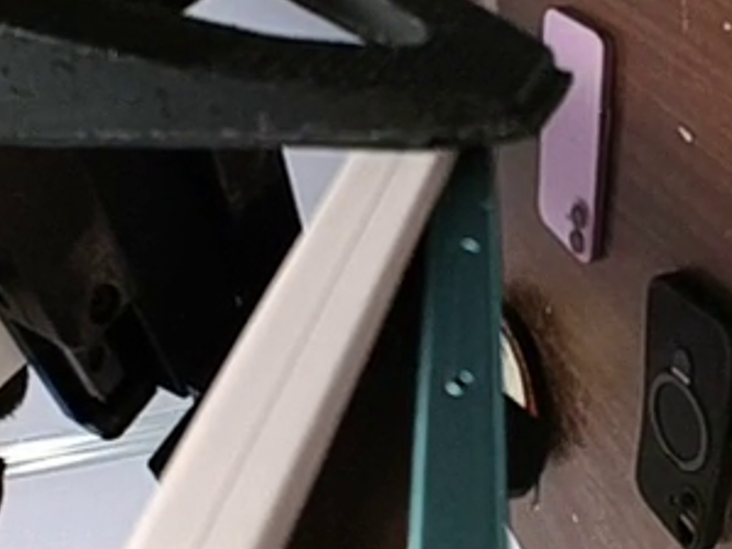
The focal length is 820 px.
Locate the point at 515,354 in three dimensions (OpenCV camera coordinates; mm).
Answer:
(113, 61, 619)

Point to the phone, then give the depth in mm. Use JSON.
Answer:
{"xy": [454, 435], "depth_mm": 70}

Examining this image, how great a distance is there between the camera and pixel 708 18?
12.78 inches

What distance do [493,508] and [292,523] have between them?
0.061 ft

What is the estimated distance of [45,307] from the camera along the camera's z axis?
0.135m

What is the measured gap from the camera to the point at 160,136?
10.1 cm

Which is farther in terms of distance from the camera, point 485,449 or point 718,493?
point 718,493

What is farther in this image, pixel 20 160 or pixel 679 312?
pixel 679 312

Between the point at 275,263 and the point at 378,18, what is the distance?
84mm

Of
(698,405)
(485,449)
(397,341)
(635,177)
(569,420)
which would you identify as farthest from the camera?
(569,420)

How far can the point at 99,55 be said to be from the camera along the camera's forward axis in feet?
0.315

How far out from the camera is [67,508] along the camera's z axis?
907mm

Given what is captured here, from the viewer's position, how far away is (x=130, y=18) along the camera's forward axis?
0.100m

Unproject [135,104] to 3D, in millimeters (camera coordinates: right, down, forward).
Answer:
(-29, -21, 99)

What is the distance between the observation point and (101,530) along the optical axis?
34.77 inches

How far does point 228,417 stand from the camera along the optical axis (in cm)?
7.9

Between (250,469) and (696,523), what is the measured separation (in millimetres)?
396

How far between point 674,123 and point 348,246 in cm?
32.7
